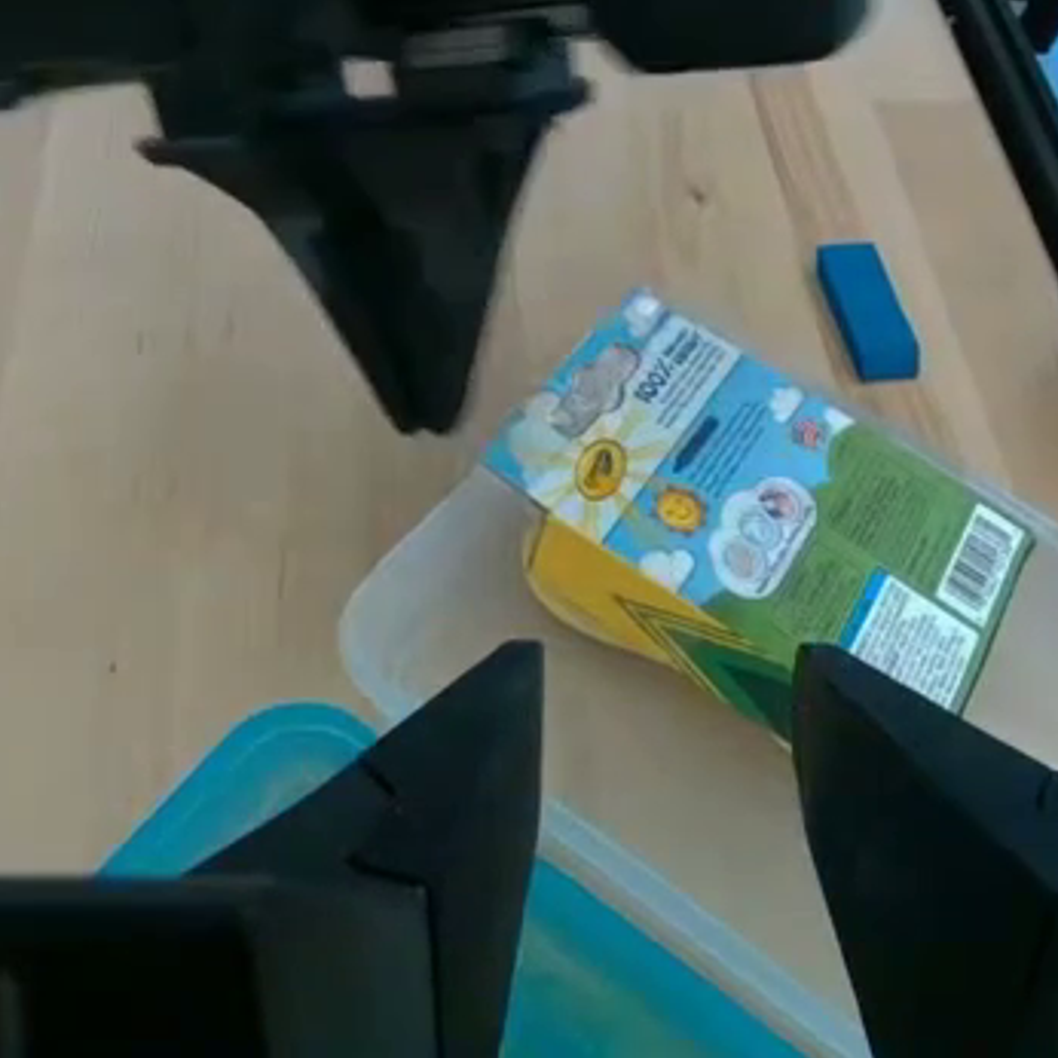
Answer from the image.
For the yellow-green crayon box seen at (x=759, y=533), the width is 0.076 metres.
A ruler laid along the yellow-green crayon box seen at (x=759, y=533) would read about 0.117 metres.
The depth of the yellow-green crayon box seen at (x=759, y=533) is 0.222 metres.
